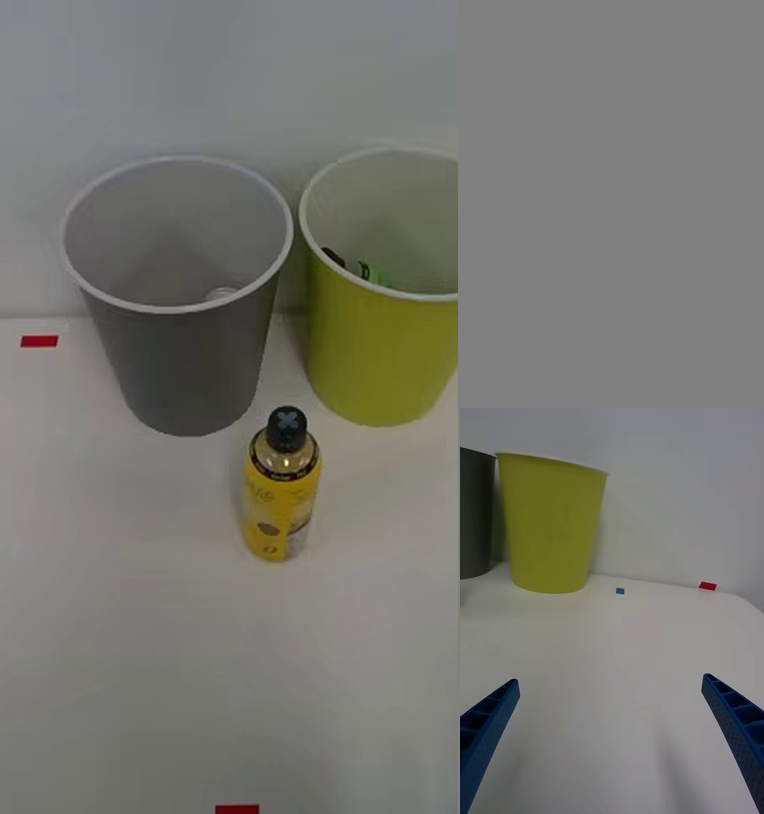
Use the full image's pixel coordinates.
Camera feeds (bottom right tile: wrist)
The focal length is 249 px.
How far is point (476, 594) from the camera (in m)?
0.439
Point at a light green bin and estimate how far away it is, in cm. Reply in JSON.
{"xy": [551, 522], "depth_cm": 42.7}
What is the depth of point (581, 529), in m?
0.458
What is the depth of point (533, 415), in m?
0.498
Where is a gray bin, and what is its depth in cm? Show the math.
Pixel: (474, 512)
Endpoints: (477, 451), (477, 575)
Size in the image = 575 - 451 = 124 px
True size ≈ 22.5 cm
Distance from the camera = focal length × true size / size in the image = 249 × 22.5 / 124 = 45.2 cm
